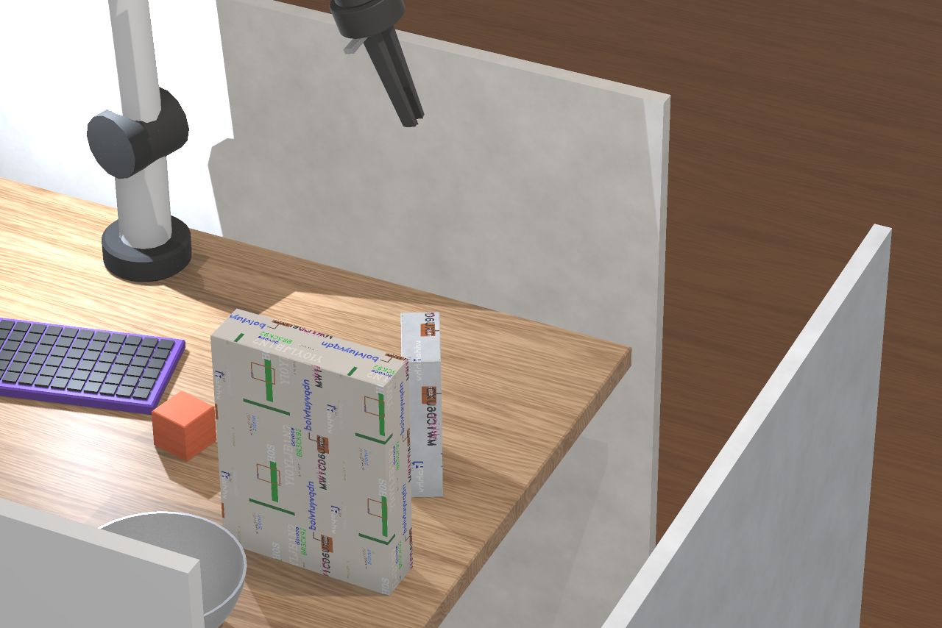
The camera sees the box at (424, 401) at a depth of 11.2 ft.
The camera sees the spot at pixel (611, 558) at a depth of 13.0 ft.
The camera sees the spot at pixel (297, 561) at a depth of 11.1 ft.
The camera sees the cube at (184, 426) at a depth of 11.5 ft.
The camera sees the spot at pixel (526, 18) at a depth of 19.0 ft.
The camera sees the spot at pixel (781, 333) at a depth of 16.4 ft.
